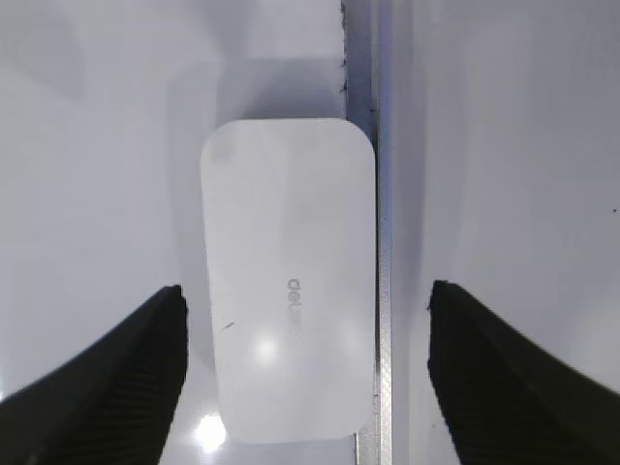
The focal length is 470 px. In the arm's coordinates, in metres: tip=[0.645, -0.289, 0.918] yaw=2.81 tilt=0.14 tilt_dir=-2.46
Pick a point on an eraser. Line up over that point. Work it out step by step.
Eraser: at (289, 279)
Going straight down, the gripper lands at: (293, 241)
Offset right in the picture ≈ -0.001 m
Offset up in the picture ≈ -0.014 m
Picture right, in the arm's axes = (cos(yaw), sin(yaw)) = (cos(2.81), sin(2.81)) = (-0.946, 0.326)
Picture up, in the arm's axes = (-sin(yaw), cos(yaw)) = (-0.326, -0.946)
Move = offset right × picture right + offset up × picture up = -0.001 × (-0.946, 0.326) + (-0.014) × (-0.326, -0.946) = (0.006, 0.013) m
Goal = tip + move = (0.645, -0.289) + (0.006, 0.013) = (0.651, -0.276) m
Length of the move = √(0.006² + 0.013²) = 0.014 m
Lined up before moving (within 0.02 m)? 0.014 < 0.02, so yes
